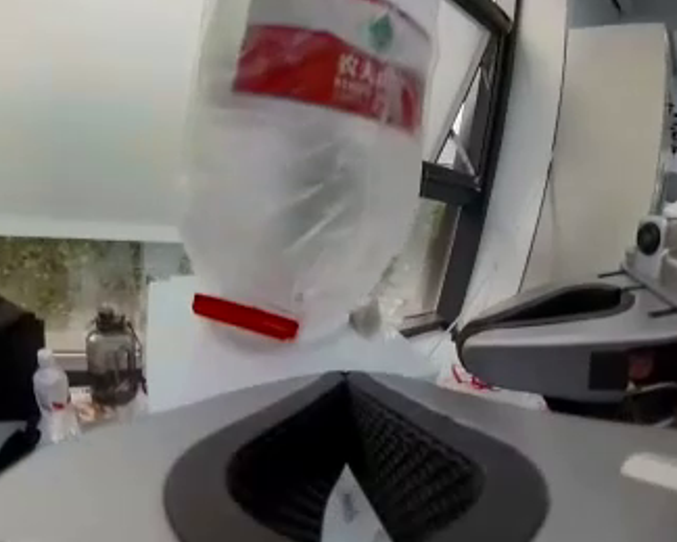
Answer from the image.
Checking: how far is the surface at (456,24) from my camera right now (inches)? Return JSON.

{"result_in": 42.3}

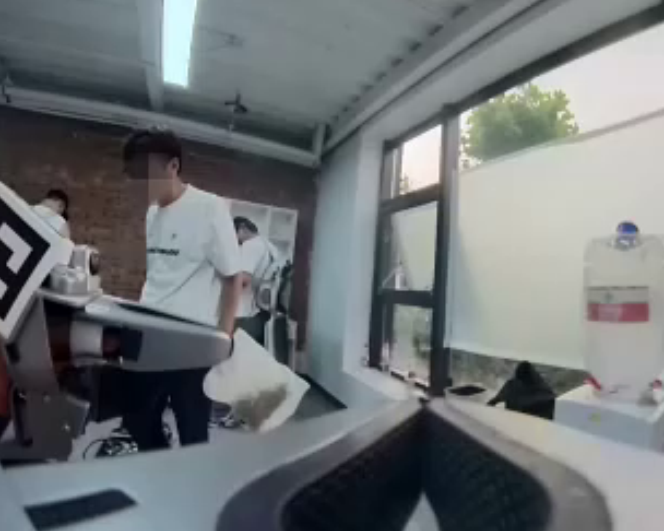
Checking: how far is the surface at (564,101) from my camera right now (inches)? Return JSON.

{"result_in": 56.1}

